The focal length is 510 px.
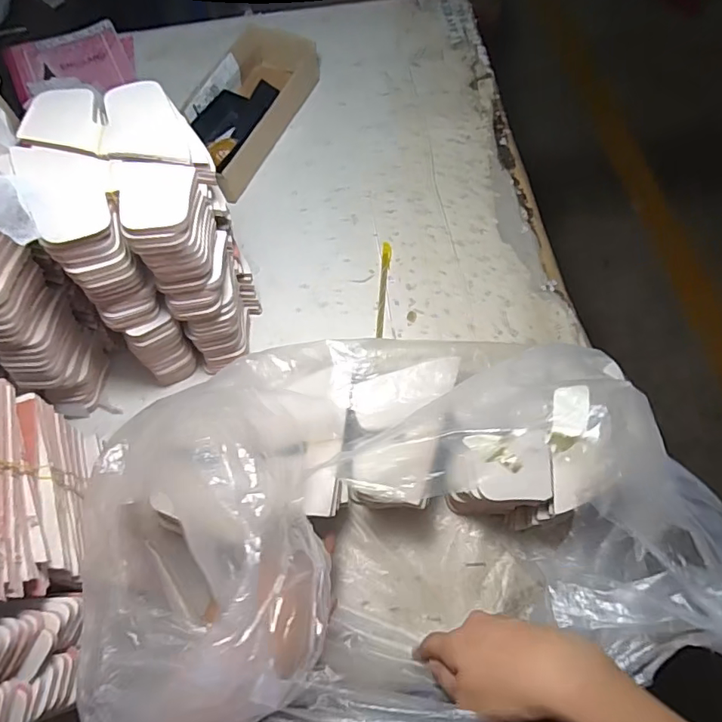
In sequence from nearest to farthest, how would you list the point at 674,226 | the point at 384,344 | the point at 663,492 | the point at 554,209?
the point at 663,492 < the point at 384,344 < the point at 554,209 < the point at 674,226

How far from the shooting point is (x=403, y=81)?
31.58 inches

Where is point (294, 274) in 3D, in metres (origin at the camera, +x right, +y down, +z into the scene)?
(-0.088, -0.113, 0.668)

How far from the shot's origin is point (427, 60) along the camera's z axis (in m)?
0.83

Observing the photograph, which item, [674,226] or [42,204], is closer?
[42,204]

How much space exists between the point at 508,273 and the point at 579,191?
107.3cm

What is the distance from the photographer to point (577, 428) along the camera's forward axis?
344mm

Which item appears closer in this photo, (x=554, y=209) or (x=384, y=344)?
(x=384, y=344)

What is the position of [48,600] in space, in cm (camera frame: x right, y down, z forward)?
(-23.2, 17.8, 37.8)

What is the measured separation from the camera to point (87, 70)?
0.81 metres

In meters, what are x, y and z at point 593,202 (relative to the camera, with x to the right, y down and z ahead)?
(0.700, -0.477, 1.533)

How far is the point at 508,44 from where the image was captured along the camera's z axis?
1543 millimetres

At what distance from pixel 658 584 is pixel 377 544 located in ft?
0.84

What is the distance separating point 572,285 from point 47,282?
1480mm

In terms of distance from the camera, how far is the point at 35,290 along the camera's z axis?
462mm

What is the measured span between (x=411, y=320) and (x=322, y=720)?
42.9 cm

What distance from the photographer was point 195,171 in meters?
0.42

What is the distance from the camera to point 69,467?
0.45 metres

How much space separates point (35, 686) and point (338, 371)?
0.33m

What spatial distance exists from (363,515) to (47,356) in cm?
35.0

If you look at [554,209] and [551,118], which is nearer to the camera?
[554,209]

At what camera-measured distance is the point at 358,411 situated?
1.627 ft

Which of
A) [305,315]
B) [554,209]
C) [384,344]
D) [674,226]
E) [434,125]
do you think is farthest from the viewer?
[674,226]
